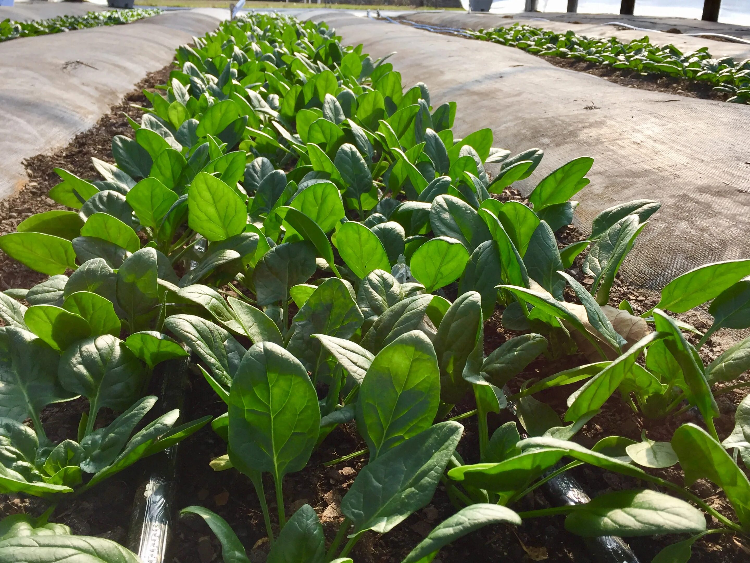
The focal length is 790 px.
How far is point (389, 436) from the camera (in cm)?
52.6
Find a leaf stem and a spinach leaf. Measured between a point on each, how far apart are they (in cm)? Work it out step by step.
Leaf stem: pixel (263, 505), depth ≈ 52.5 cm
Spinach leaf: pixel (634, 516), depth ≈ 46.8 cm
Difference across the image ≈ 22.8 cm
Depth difference = 52.5 - 46.8 = 5.7 cm
Total distance = √(difference across the image² + depth difference²) = √(22.8² + 5.7²) = 23.5 cm
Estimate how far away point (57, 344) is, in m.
0.609
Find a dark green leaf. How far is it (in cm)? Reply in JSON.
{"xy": [399, 393], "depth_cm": 51.1}
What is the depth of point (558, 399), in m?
0.667
